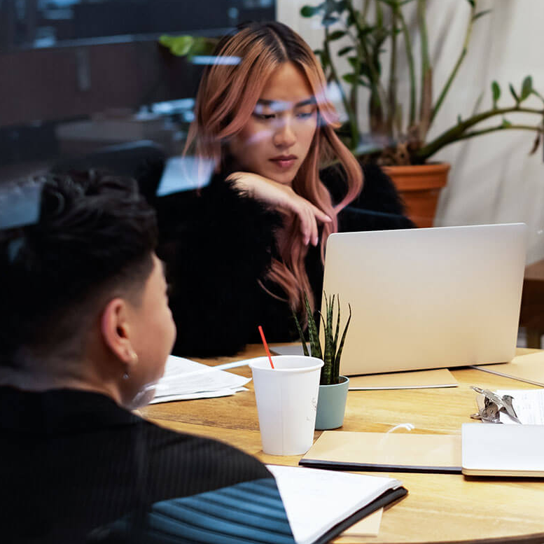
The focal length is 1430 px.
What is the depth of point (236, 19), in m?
2.33
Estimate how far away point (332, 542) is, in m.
1.71
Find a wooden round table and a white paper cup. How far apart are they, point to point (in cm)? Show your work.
Wooden round table: at (458, 496), depth ≈ 181.5 cm
White paper cup: at (286, 402), depth ≈ 190.6 cm
Offset in the image plane ≈ 25.7 cm
Depth offset = 190.6 - 181.5 = 9.1 cm
Total distance = √(offset in the image plane² + depth offset²) = √(25.7² + 9.1²) = 27.3 cm
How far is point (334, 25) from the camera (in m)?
2.68
